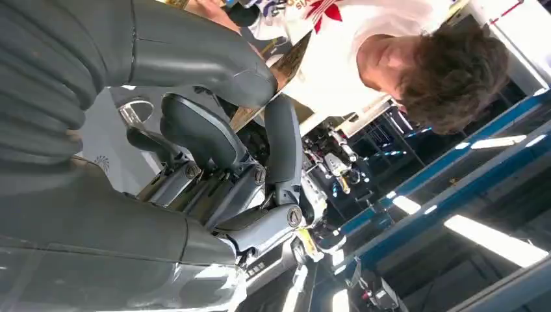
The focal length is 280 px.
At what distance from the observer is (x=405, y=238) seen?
3.872 meters

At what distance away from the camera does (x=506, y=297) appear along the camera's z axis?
184.4cm

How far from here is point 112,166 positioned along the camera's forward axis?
1338mm

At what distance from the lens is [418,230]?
382.1 centimetres

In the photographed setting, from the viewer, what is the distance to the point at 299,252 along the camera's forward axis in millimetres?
4597

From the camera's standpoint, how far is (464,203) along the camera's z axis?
3.668 metres

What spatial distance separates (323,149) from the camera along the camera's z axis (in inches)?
171.93
